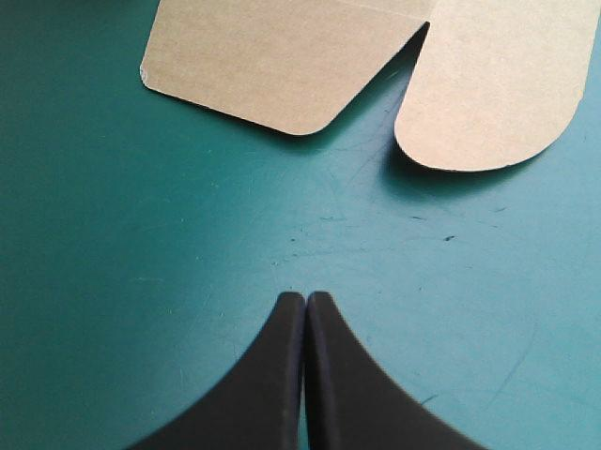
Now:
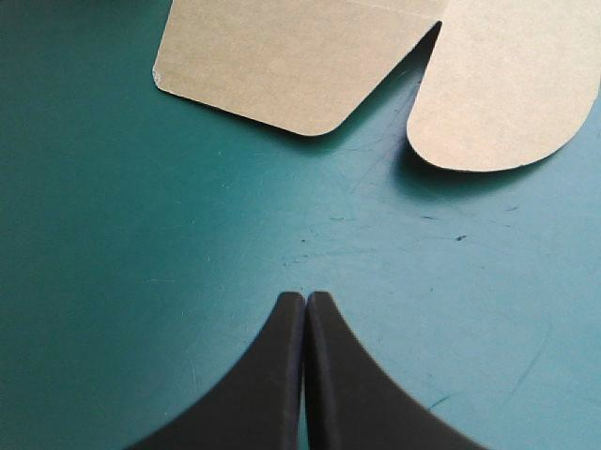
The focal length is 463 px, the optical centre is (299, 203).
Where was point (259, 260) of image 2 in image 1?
[248, 259]
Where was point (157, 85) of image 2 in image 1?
[144, 84]
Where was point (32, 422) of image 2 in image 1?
[16, 422]
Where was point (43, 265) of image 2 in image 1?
[28, 263]
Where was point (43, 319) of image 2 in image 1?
[28, 318]
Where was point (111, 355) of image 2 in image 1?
[97, 355]
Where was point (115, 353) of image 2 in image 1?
[101, 353]
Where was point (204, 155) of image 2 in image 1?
[193, 153]
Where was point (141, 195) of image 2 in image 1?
[129, 193]
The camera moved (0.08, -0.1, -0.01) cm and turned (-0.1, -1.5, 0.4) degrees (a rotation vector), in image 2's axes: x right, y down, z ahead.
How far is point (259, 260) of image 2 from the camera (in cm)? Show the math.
Match in image 1: (248, 259)
Lens distortion: small
Corrected for the turn = (248, 259) rotated by (0.1, 1.5, -0.4) degrees = (261, 258)
Shift in x = 261 − 259 = 2 px, too small to triangulate
Depth ≈ 23.1 cm
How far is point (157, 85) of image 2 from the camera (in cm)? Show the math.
Match in image 1: (144, 84)
Lens distortion: small
Corrected for the turn = (144, 84) rotated by (0.1, 1.5, -0.4) degrees = (156, 85)
Shift in x = 156 − 157 = -1 px, too small to triangulate
Depth ≈ 27.7 cm
